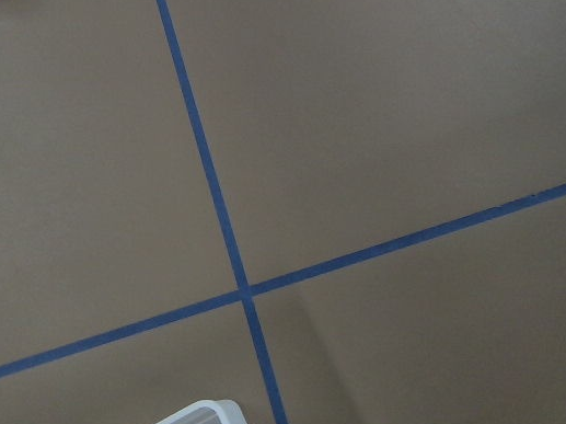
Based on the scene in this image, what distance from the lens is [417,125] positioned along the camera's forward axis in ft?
1.553

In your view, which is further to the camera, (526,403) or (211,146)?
(211,146)

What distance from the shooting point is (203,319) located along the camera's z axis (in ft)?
1.454

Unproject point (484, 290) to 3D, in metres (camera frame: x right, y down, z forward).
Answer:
(0.168, 0.066, 0.435)

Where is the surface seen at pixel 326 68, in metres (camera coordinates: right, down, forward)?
(0.042, -0.139, 0.493)

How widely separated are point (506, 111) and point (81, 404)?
45.6cm

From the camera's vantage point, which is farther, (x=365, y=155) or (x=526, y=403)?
(x=365, y=155)

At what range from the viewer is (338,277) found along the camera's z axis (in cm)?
44.5

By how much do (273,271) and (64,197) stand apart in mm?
213

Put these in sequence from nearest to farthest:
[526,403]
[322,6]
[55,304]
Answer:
1. [526,403]
2. [55,304]
3. [322,6]

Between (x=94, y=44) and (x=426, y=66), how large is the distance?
335 millimetres

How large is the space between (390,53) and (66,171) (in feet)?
1.096

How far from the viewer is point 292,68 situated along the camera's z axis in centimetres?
49.6

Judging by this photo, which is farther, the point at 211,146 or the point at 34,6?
the point at 34,6

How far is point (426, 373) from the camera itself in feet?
1.385

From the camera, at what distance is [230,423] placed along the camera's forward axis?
33.6 cm

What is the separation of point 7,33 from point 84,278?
287 millimetres

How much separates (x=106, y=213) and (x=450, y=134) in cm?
32.6

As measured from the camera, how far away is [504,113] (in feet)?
1.544

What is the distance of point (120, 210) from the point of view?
472mm

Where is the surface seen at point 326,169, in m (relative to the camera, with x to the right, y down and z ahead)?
(0.040, -0.039, 0.469)

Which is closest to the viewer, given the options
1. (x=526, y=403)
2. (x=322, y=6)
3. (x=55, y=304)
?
(x=526, y=403)

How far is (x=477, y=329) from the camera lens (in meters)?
0.428
